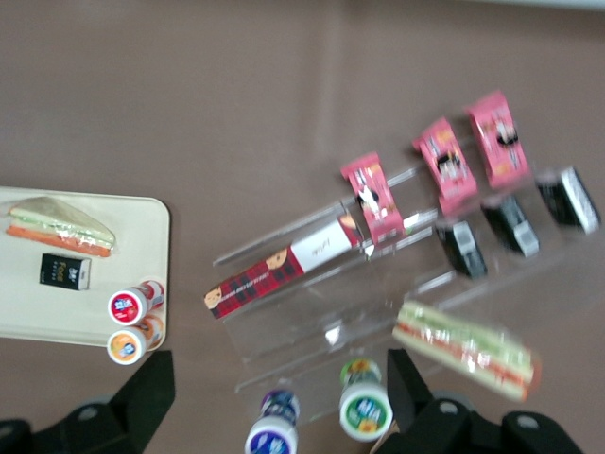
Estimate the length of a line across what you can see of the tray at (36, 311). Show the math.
Real size ≈ 26.8 cm
Edge pixels: (79, 343), (86, 194)
Apparent size = √((86 - 79)² + (343 - 194)²) = 149 px
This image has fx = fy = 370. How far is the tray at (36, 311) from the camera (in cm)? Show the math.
Distance = focal length · real size / apparent size = 370 · 26.8 / 149 = 66.6 cm
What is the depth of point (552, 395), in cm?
59.5
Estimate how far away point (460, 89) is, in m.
0.573
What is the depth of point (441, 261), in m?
0.591
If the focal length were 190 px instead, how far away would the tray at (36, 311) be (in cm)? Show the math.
Distance = focal length · real size / apparent size = 190 · 26.8 / 149 = 34.2 cm
